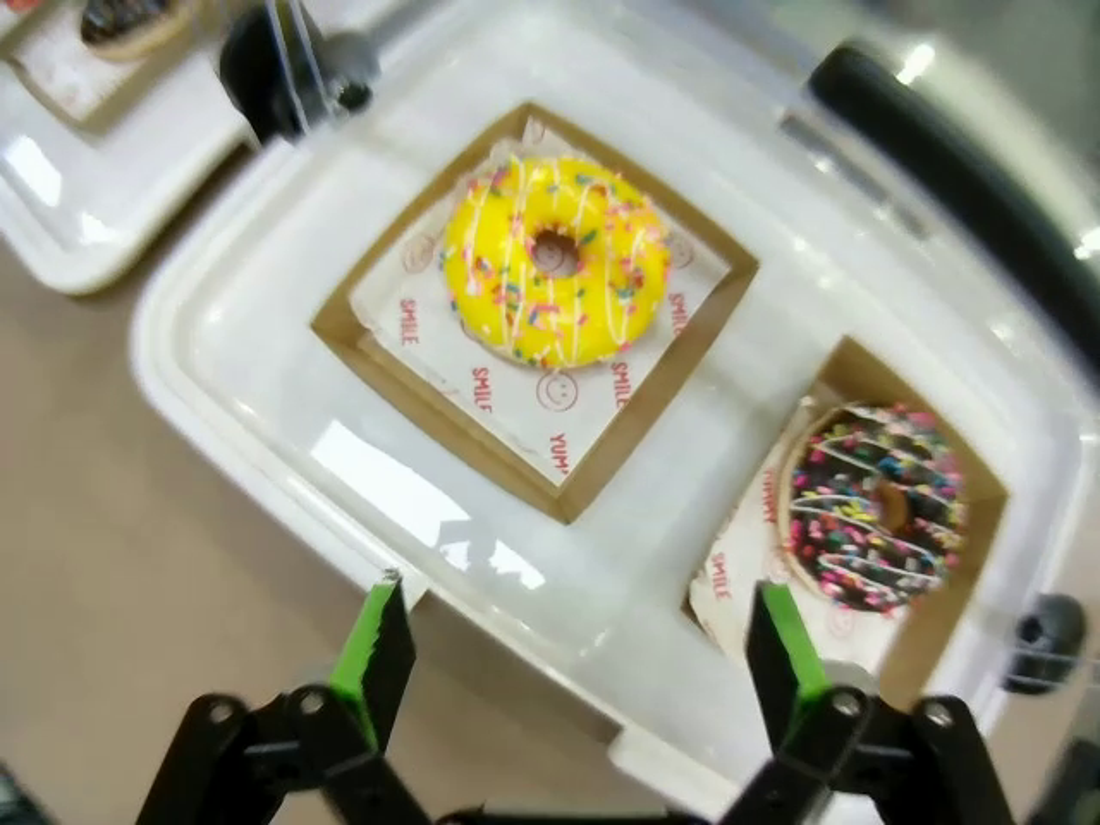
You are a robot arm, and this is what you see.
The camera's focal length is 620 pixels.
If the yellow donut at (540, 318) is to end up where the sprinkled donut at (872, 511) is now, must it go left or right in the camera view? right
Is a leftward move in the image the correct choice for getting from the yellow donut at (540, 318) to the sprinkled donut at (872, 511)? no
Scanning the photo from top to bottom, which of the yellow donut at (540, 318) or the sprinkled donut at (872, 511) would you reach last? the sprinkled donut
